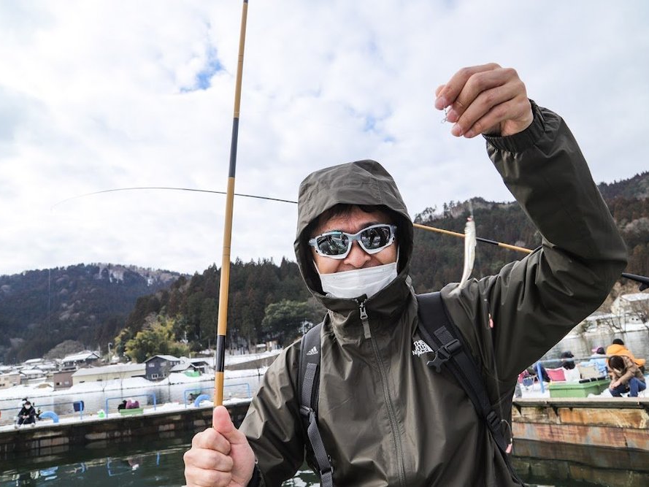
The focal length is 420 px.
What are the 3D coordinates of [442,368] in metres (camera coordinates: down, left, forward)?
(0.59, -0.56, 1.98)

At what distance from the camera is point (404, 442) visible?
1.88 meters

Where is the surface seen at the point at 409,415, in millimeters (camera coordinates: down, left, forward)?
(787, -387, 1910)

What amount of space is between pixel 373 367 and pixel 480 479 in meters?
0.67

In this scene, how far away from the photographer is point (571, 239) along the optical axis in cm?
161

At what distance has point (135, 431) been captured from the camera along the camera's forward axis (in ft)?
60.9

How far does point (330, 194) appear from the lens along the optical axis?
7.50 ft

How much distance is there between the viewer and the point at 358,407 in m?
2.03

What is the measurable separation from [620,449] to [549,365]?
953 inches

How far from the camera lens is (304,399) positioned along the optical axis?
219cm

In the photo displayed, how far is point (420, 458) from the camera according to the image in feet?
5.91

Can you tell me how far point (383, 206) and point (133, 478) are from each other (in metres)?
13.7

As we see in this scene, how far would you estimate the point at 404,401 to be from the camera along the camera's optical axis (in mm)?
1959

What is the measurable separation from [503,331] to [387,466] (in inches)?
31.5

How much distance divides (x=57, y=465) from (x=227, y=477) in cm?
1765

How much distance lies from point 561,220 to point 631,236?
278ft

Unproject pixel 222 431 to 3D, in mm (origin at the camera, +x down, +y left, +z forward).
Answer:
(758, 413, 1685)

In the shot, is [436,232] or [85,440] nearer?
[436,232]

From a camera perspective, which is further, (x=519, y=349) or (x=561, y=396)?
(x=561, y=396)

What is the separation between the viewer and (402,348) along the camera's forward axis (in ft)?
6.92

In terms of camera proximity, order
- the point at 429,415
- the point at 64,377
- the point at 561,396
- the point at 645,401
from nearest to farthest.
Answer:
the point at 429,415 → the point at 645,401 → the point at 561,396 → the point at 64,377

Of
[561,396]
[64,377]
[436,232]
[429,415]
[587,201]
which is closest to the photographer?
[587,201]

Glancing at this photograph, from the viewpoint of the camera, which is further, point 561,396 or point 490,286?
point 561,396
